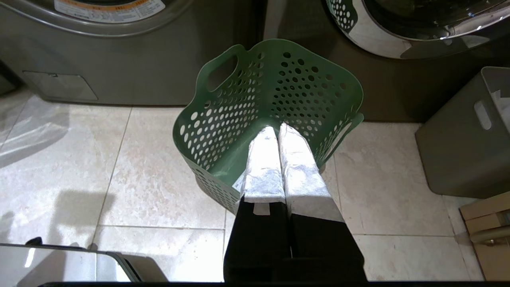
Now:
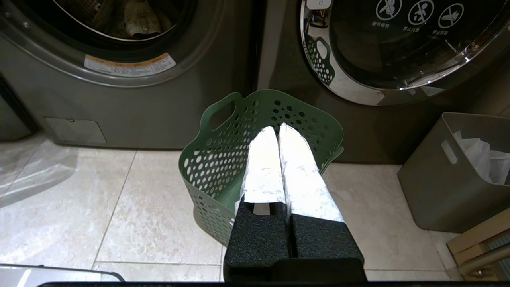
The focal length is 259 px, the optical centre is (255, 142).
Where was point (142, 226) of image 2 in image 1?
[143, 189]
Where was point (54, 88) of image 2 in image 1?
[25, 37]
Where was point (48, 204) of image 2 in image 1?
[43, 166]
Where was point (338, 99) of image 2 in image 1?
[356, 49]
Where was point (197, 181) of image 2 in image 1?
[196, 147]
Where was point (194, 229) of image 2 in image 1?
[196, 193]
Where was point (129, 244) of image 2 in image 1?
[131, 208]
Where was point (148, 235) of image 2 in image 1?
[149, 199]
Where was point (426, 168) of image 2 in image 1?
[450, 131]
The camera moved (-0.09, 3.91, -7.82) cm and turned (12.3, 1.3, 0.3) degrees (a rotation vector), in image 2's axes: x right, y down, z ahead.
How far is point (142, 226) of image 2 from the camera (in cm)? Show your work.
Match in image 1: (143, 189)
Lens distortion: small
With the camera's turn undone = (143, 189) rotated by (-12.3, -1.3, -0.3) degrees = (129, 251)
Parallax in y = 251 - 226 = 25 px
Pixels from centre = 251 - 142 = 109 px
Depth = (focal length * move down - pixels from centre * move ahead) / parallax = (259 * 3.91 - 109 * (-7.82)) / 25 = (1012.69 - (-852.38)) / 25 = 1865.07 / 25 = 74.6 cm
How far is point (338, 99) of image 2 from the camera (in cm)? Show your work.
Match in image 1: (356, 49)
Lens distortion: small
With the camera's turn undone = (356, 49) rotated by (-12.3, -1.3, -0.3) degrees = (344, 108)
Parallax in y = 108 - 99 = 9 px, too small to triangulate
Depth by eye: about 73.6 cm
